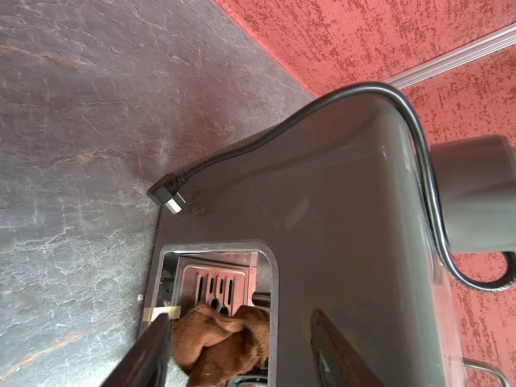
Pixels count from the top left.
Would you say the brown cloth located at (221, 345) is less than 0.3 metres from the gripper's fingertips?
Yes.

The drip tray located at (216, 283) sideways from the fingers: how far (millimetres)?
Roughly 32 millimetres to the left.

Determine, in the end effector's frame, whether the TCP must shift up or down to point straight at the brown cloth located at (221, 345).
Move the gripper down.

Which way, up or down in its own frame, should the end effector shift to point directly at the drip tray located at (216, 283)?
Go down.

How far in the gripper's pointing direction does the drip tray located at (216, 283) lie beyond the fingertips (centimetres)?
16.7 centimetres or so.

